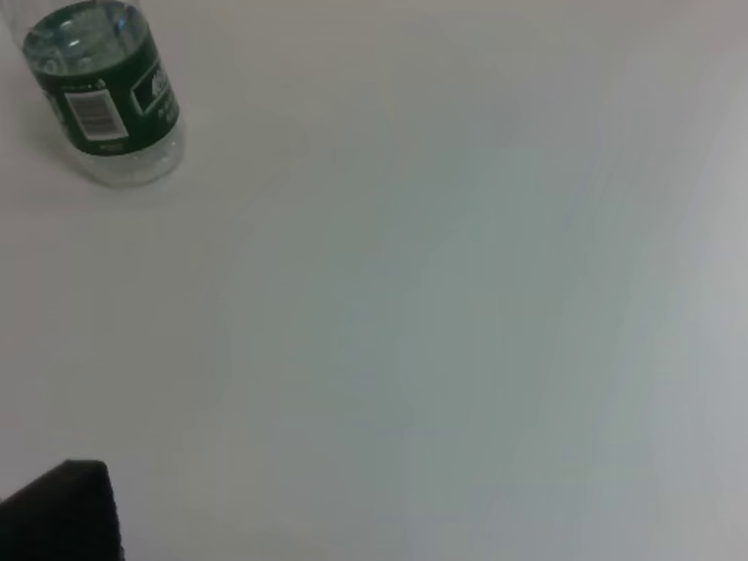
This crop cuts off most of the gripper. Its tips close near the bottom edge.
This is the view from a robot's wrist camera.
1. Which side would I find the bottle on relative to my fingers, left or right?
Left
2. find the forward offset of the bottle from the fingertips along the gripper's pointing direction
Roughly 30.6cm
3. Say whether I should move up or down, in my camera's view, to point at the bottle.
Up
